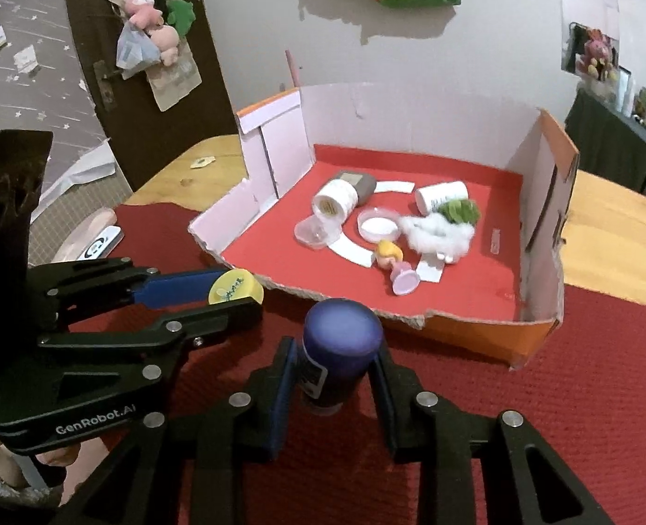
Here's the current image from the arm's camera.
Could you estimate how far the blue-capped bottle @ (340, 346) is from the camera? approximately 9.0 cm
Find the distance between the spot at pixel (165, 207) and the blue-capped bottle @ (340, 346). approximately 39.2 cm
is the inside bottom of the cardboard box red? Yes, it's red.
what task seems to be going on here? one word Sorting
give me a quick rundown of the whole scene Two black gripper tools, one marked GenrobotAI, reach in over a table with a dark red cloth. Behind them is an open, low-sided cardboard box with a red bottom, holding small white containers, clear lids, a fluffy white piece and other bits. Further back there's a pale wall, plus a dark door with plush toys hanging on it.
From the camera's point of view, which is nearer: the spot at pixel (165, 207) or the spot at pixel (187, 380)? the spot at pixel (187, 380)
